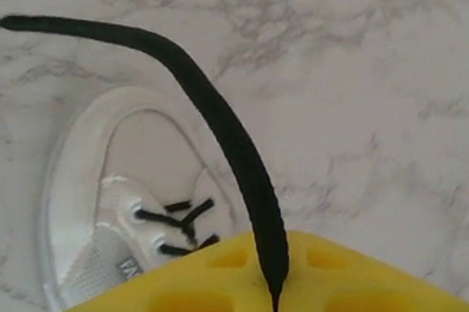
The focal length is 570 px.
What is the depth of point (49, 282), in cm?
25.4
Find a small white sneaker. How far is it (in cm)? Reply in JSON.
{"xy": [135, 200], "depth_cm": 25.9}
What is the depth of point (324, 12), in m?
0.485
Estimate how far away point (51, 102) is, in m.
0.316
